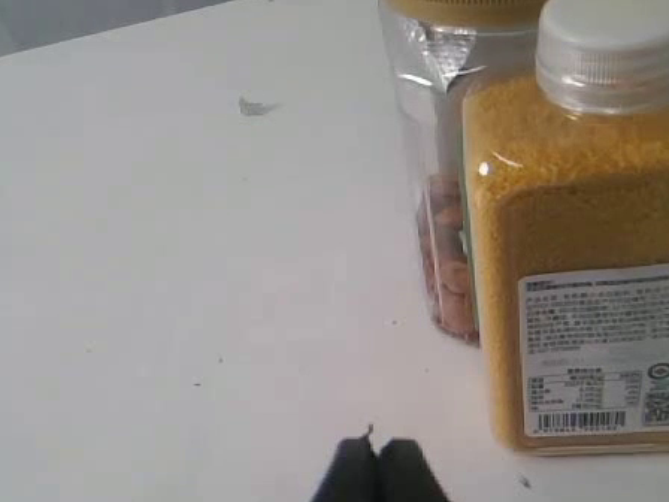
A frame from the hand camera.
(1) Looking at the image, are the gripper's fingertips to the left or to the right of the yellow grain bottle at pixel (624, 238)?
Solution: left
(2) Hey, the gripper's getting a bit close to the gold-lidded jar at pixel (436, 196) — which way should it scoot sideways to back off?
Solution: left
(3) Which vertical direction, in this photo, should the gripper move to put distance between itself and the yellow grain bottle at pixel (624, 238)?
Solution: down
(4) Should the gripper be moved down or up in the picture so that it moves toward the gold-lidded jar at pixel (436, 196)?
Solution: up
